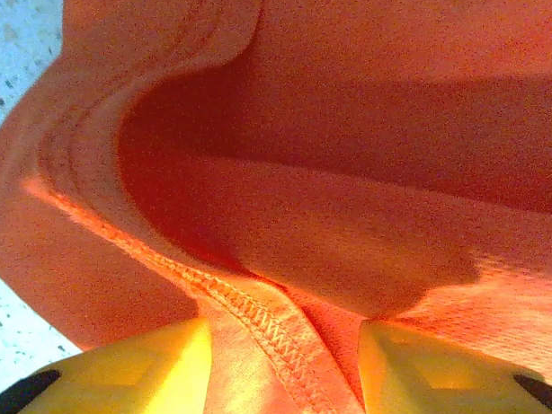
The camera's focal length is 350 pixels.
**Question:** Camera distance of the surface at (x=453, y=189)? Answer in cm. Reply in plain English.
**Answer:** Along the camera's viewing axis, the surface at (x=453, y=189) is 9.3cm out.

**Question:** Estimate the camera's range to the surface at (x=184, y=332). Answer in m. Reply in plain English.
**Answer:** The surface at (x=184, y=332) appears at a camera distance of 0.079m.

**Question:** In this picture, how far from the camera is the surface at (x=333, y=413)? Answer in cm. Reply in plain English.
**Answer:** From the lens, the surface at (x=333, y=413) is about 11.6cm away.

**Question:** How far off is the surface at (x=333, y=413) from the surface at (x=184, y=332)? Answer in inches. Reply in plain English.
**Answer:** Straight-line distance, the surface at (x=184, y=332) to the surface at (x=333, y=413): 2.7in.

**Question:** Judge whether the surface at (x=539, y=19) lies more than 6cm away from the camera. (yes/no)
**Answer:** yes

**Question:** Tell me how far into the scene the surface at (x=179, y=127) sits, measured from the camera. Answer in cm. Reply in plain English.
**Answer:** The surface at (x=179, y=127) lies at roughly 9.7cm from the camera.

